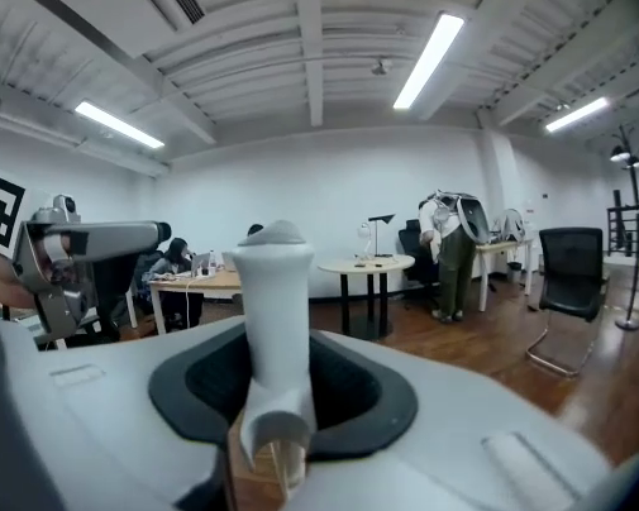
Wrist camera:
In the comparison between the spot at pixel column 311, row 196 and the spot at pixel column 133, row 237, the closer to the camera is the spot at pixel column 133, row 237.
The camera's distance to the spot at pixel column 111, row 189 comes out to 1.9 m.
The camera is separated from the spot at pixel column 111, row 196 by 1.9 m.
From the camera's viewpoint, the closer of the spot at pixel column 401, row 342 and the spot at pixel column 248, row 119 is the spot at pixel column 401, row 342.
In camera coordinates, the spot at pixel column 139, row 113 has a depth of 1.4 m.
Measured point to point, the spot at pixel column 311, row 196 and the spot at pixel column 401, row 342 are 2.0 m apart.
